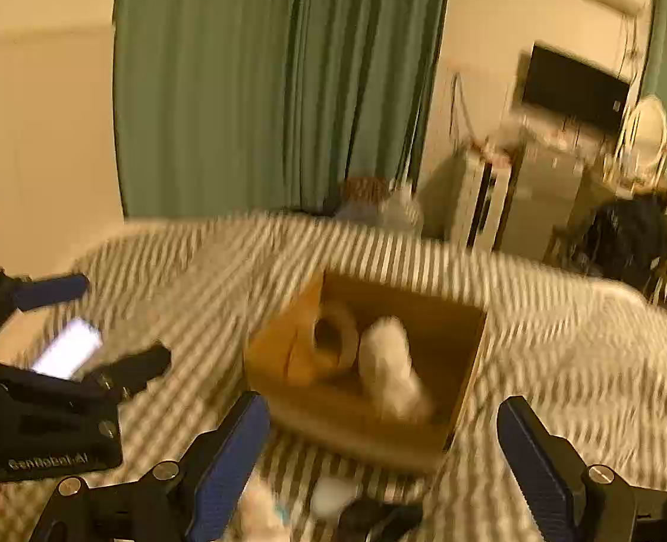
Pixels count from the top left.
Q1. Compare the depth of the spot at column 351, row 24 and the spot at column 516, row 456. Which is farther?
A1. spot at column 351, row 24

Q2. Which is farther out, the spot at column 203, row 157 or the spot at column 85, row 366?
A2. spot at column 203, row 157

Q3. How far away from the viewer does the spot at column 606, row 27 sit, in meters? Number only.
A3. 1.51

